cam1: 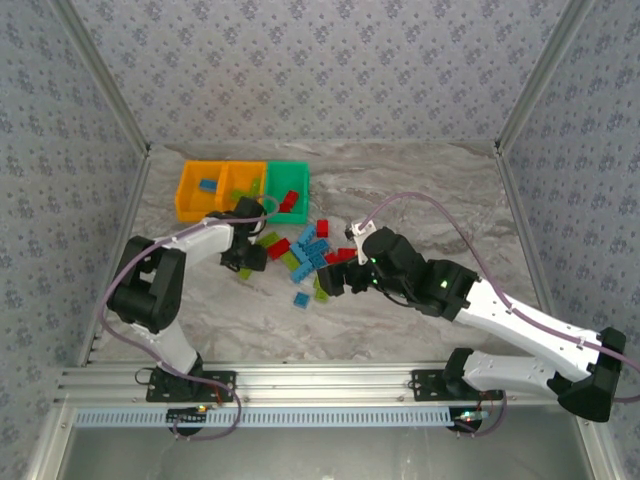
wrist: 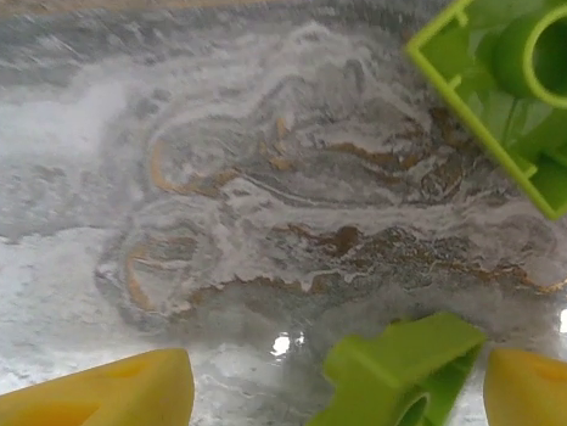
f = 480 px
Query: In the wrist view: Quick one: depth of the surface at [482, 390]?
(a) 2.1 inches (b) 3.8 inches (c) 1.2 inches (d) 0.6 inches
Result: (b) 3.8 inches
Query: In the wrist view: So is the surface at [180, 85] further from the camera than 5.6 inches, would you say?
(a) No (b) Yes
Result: (a) No
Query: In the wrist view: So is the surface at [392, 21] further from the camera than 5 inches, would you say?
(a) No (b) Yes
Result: (a) No
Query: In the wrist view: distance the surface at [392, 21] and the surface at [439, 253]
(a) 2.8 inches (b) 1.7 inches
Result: (b) 1.7 inches
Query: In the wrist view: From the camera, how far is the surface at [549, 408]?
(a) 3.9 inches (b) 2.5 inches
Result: (b) 2.5 inches
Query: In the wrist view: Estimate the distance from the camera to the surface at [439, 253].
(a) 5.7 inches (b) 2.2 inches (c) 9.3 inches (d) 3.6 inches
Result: (d) 3.6 inches
